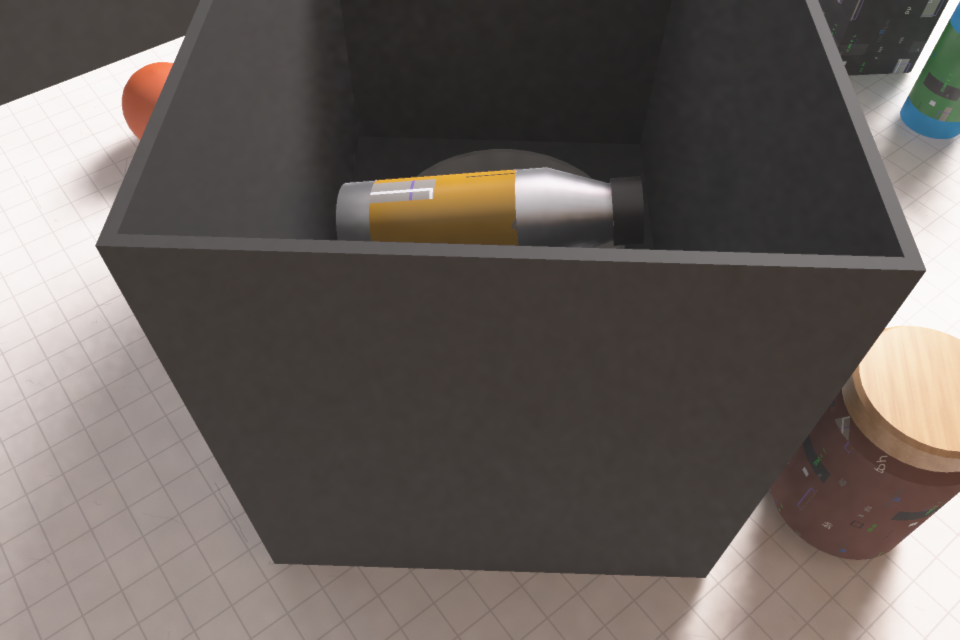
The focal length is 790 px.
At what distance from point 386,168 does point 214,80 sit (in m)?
0.267

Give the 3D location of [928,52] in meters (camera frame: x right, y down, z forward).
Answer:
(0.347, -0.207, 0.612)

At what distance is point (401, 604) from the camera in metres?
0.357

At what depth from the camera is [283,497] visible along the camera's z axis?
1.007 ft

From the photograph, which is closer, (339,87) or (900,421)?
(900,421)

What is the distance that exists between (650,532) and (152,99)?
0.390 meters

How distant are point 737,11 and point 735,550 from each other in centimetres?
24.2

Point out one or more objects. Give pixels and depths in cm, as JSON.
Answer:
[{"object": "jar", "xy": [879, 449], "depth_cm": 30.6}]

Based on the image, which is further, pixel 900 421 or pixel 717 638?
pixel 717 638

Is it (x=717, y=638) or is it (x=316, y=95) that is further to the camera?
(x=316, y=95)

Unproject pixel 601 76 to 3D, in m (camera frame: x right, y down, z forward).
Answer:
(0.076, -0.153, 0.497)

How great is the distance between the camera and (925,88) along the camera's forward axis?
0.535 m

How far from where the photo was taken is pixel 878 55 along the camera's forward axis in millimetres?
580

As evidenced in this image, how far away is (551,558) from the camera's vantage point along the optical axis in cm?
35.1

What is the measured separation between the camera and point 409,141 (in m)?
0.539

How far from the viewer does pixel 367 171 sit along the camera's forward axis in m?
0.521

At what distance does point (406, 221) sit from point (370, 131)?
0.712 feet

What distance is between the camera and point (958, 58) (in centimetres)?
50.7
